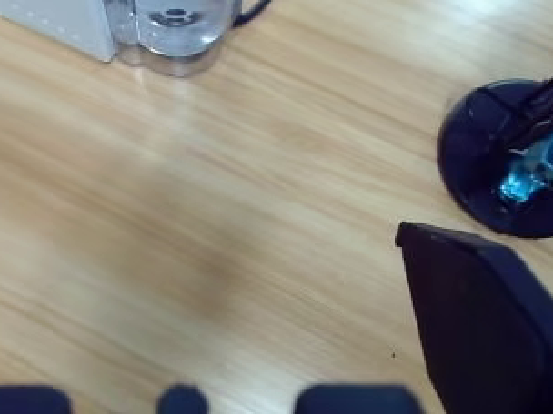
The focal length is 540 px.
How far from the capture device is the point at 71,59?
14.94 inches

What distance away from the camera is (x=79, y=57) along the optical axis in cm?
38.1

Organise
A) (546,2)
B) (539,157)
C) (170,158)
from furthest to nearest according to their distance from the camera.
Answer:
(546,2), (170,158), (539,157)

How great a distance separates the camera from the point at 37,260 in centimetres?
33.4

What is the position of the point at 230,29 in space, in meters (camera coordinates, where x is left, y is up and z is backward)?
(0.033, 0.121, -0.385)

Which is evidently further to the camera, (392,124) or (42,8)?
(392,124)

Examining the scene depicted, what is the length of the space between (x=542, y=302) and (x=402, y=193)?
0.998 ft

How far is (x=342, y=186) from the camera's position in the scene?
38.1 centimetres

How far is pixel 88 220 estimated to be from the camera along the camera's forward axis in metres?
0.347

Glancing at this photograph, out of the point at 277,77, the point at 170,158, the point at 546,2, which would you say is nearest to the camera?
the point at 170,158

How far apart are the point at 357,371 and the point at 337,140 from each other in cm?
15.6

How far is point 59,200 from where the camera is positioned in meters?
0.348

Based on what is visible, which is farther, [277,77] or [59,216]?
[277,77]

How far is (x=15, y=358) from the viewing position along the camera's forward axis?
31.3 centimetres

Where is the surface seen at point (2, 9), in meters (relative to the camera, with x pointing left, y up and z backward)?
(0.192, 0.140, -0.372)

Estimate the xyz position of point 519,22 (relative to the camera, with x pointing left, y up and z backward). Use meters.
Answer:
(-0.171, 0.130, -0.437)

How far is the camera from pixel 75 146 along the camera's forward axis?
1.185 feet

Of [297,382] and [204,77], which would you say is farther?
[204,77]

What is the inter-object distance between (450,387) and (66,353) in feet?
0.914

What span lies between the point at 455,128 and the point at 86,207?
0.832 ft

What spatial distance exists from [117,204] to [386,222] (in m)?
0.180

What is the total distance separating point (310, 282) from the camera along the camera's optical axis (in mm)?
358

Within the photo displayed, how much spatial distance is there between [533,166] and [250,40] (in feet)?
0.658
